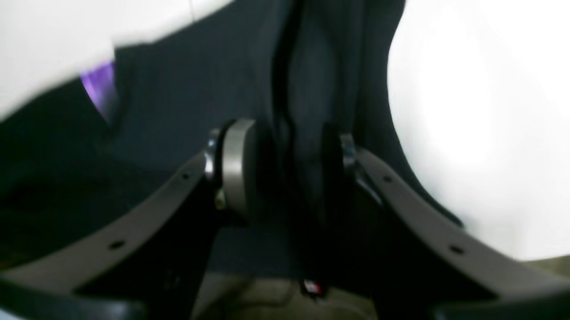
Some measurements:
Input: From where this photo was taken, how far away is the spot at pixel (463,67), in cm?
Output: The camera is 15.3 cm from the spot at pixel (463,67).
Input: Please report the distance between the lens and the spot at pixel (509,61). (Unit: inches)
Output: 5.7 in from the camera.
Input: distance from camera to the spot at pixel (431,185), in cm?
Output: Estimated at 16.3 cm.
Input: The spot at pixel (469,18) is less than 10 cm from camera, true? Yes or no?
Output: No
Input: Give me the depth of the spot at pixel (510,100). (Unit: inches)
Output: Roughly 5.7 in.
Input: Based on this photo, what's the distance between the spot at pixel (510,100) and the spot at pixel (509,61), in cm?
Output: My estimate is 2.3 cm.
